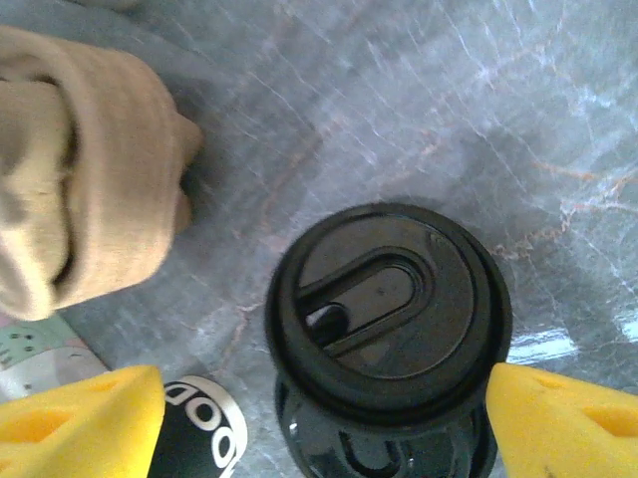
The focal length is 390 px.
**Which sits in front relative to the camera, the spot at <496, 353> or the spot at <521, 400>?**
The spot at <521, 400>.

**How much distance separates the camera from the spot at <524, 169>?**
Approximately 14.8 centimeters.

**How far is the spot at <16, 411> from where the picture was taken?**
Approximately 6.9 centimeters.

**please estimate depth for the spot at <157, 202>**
Approximately 15.7 centimeters.

